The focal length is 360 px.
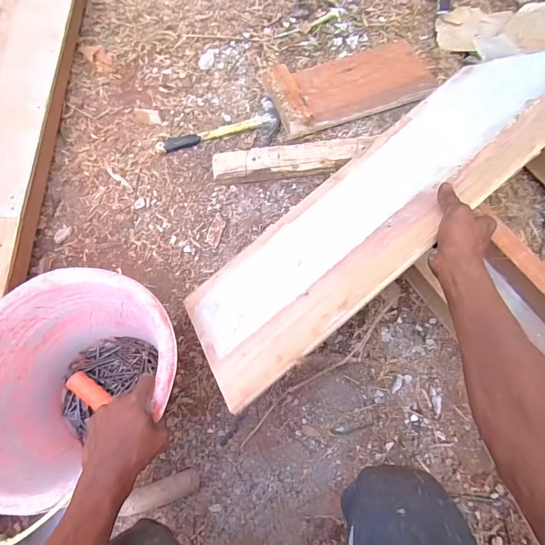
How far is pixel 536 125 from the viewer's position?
468 millimetres

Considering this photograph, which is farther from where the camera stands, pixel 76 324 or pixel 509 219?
pixel 509 219

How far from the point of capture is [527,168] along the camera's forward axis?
0.748 m

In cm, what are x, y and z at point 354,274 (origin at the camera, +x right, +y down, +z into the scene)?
(10.5, 0.3, 46.1)

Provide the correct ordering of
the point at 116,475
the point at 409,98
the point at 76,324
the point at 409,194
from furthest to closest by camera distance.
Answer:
the point at 409,98 → the point at 76,324 → the point at 409,194 → the point at 116,475

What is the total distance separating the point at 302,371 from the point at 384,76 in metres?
0.693

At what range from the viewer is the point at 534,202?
73.2 centimetres

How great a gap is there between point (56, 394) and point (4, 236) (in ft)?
0.945

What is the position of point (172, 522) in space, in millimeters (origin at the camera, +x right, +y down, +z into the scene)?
(-153, 383, 550)

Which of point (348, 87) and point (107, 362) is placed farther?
point (348, 87)

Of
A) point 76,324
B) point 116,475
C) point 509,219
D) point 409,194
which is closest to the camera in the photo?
point 116,475

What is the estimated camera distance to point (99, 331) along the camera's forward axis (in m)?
0.618

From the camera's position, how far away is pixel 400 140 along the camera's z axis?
0.638 m

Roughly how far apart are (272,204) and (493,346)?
0.505 metres

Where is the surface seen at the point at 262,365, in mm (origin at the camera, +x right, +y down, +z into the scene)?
(-12, 110, 424)

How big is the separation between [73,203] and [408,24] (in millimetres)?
907

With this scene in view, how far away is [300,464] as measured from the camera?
568mm

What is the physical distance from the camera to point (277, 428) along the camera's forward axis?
59.0cm

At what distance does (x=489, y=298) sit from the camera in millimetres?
362

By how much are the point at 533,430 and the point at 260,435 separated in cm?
40.0

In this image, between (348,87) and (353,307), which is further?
(348,87)

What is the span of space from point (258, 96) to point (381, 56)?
0.319 meters

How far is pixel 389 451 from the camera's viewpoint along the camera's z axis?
1.865 ft
